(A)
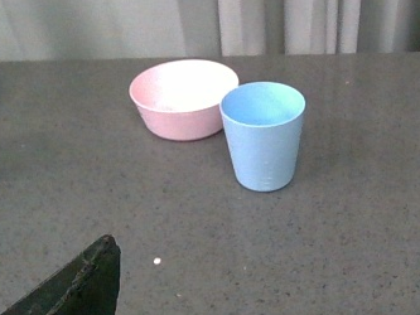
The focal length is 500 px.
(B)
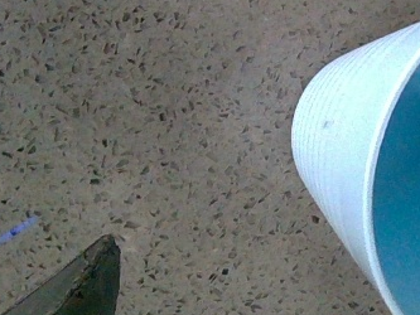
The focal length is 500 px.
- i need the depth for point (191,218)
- 16.2cm
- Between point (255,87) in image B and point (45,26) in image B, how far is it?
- 6.3cm
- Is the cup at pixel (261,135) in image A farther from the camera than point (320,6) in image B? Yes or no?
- yes
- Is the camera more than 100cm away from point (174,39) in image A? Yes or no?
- no
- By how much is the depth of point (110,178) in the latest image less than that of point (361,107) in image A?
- 42.6cm
